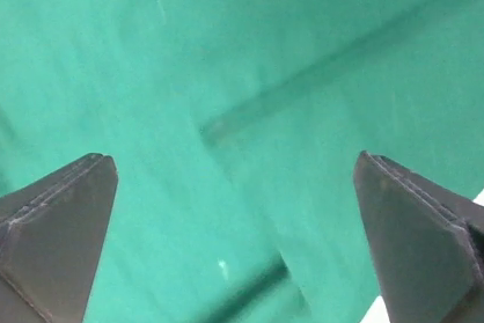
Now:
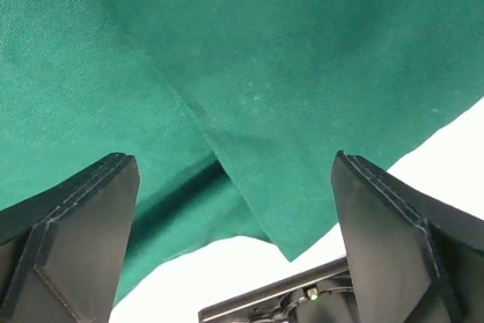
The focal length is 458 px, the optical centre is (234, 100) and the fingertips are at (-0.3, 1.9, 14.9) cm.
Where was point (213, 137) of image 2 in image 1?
[276, 242]
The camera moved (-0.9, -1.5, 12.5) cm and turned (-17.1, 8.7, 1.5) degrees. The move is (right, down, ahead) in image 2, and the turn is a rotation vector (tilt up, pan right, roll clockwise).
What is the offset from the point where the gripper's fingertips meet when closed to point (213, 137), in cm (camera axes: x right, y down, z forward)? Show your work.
In image 1: (276, 242)
Lens distortion: small, but there's too little parallax to triangulate reliably
Estimated depth ≈ 20.7 cm
Right of the camera = (x - centre x) × depth / focal length = (213 - 234) × 20.7 / 458 = -0.9 cm
Down from the camera = (y - centre y) × depth / focal length = (137 - 100) × 20.7 / 458 = 1.7 cm
Offset = (right, down, depth) - fingertips = (-0.9, 1.7, 20.7) - (-0.3, 1.9, 14.9) = (-0.6, -0.2, 5.8) cm
Would closing now pinch that exact spot? no
